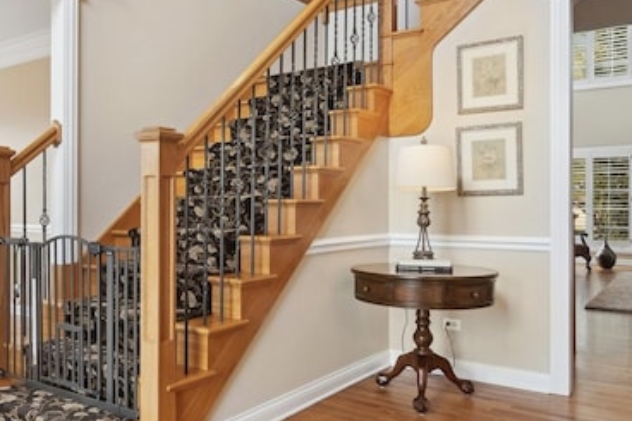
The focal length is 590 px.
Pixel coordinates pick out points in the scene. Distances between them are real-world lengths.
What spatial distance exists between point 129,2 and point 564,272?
325 centimetres

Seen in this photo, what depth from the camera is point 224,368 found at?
2.66 m

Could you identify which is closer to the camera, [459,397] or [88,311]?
[88,311]

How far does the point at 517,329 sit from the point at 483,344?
0.77ft

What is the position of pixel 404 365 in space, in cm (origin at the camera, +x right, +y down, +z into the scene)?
(51, 93, 364)

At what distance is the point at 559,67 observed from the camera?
369cm

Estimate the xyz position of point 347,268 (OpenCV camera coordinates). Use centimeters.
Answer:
(18, 36, 370)

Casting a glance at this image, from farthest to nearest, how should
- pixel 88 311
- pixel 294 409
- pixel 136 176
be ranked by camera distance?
pixel 136 176 → pixel 294 409 → pixel 88 311

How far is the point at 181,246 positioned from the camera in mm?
3393

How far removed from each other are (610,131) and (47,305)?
1065 cm

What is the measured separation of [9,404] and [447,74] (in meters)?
3.24

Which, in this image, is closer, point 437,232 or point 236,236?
point 236,236

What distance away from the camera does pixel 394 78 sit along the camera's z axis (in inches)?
162

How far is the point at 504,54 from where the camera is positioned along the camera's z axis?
3.83 metres

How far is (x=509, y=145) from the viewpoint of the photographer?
12.6ft

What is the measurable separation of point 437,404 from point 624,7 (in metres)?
3.10

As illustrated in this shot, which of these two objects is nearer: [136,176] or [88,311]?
[88,311]

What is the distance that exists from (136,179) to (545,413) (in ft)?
9.26

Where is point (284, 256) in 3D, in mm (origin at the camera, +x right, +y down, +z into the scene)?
(-173, 239, 3043)

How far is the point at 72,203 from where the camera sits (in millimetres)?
3410

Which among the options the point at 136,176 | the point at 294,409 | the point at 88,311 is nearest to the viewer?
the point at 88,311

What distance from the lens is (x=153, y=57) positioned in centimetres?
404

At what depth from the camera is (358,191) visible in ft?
12.6
